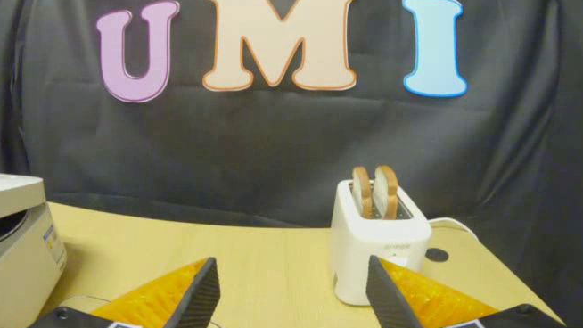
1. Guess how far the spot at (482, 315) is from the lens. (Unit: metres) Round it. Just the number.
0.08
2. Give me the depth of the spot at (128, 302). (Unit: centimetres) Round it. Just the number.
9
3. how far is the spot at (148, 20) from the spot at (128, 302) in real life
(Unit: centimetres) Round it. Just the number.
76
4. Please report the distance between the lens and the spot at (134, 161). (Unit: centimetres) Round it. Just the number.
72
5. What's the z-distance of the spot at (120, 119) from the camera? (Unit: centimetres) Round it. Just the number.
68
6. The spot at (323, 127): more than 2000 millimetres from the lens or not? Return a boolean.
false
